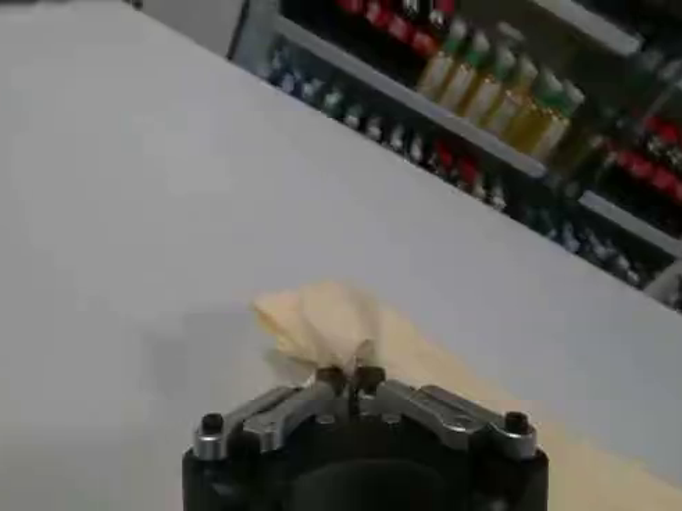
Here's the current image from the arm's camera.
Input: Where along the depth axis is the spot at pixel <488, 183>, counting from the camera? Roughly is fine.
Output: 149 cm
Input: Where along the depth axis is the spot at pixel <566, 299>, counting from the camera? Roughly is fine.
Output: 51 cm
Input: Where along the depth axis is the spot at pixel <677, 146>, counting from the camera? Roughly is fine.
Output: 129 cm
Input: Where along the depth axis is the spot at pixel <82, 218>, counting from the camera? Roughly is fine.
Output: 27 cm
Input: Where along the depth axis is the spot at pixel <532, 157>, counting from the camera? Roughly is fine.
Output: 132 cm
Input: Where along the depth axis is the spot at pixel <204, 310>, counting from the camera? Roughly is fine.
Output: 26 cm
